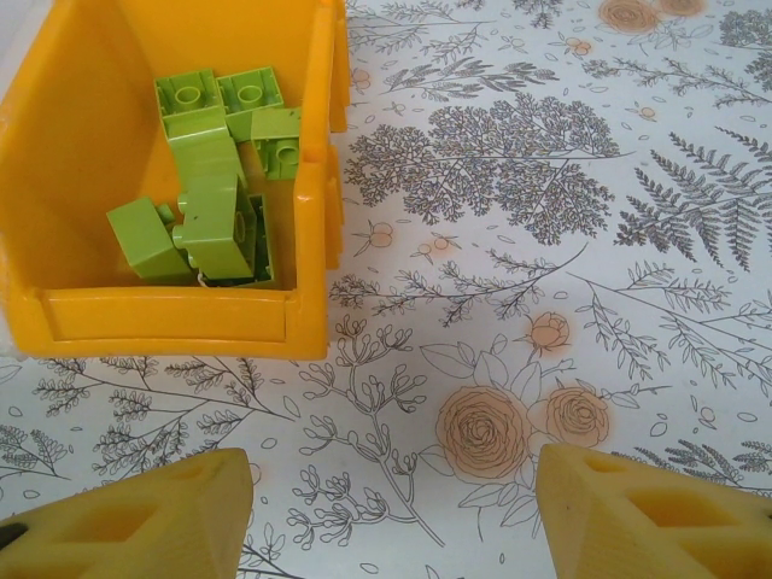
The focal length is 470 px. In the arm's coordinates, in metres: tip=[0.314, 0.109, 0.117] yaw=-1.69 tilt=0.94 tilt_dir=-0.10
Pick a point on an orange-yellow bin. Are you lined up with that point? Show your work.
Orange-yellow bin: pixel (85, 150)
Going straight down, the gripper lands at: (398, 506)
Offset right in the image ≈ -0.137 m
Offset up in the image ≈ 0.141 m
Image right, in the arm's axes = (cos(yaw), sin(yaw)) = (cos(-1.69), sin(-1.69)) = (-0.119, -0.993)
Image up, in the arm's axes = (-sin(yaw), cos(yaw)) = (0.993, -0.119)
Move = offset right × image right + offset up × image up = -0.137 × (-0.119, -0.993) + 0.141 × (0.993, -0.119) = (0.156, 0.119) m
Target = tip + move = (0.314, 0.109) + (0.156, 0.119) = (0.470, 0.228) m
Distance to move = √(0.156² + 0.119²) = 0.196 m
Lined up (within 0.02 m)? 0.196 ≥ 0.02, so no
